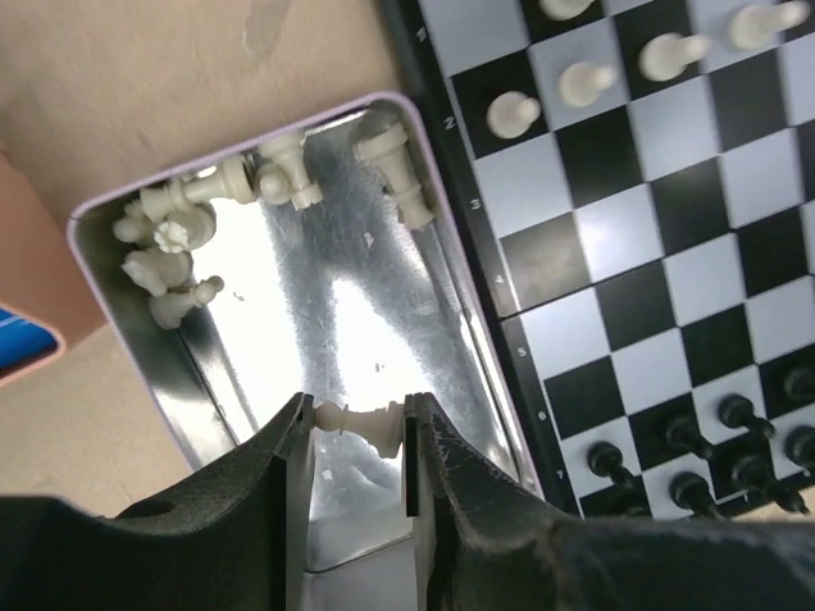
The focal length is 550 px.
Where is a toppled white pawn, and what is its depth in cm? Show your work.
Location: (670, 51)
Edge pixels: (661, 35), (685, 70)
Size in the image = sqrt((685 - 661)^2 + (70 - 35)^2) = 42 px
True size: about 1.6 cm
Depth = focal length * true size / size in the image = 550 * 1.6 / 42 = 21.0 cm
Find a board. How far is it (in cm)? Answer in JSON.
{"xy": [696, 220], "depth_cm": 22.4}
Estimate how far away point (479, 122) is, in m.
0.204
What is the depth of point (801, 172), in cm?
22.4
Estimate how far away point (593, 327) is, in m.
0.231
